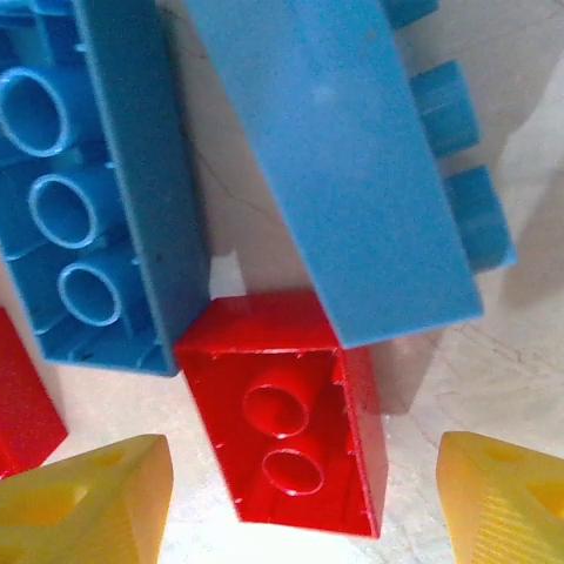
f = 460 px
lateral/vertical alignment correction for the upturned red brick near x=289, y=411
left by 0.3 cm and up by 1.0 cm
